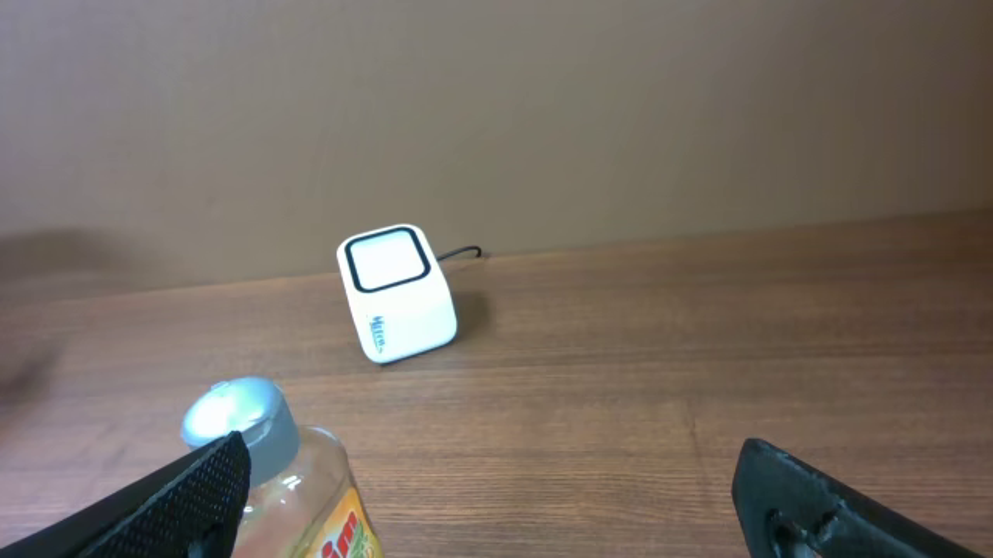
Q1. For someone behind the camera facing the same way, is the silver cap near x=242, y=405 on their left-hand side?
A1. yes

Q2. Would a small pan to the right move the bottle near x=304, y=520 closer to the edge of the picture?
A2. yes

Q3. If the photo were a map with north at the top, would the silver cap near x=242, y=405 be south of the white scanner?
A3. yes

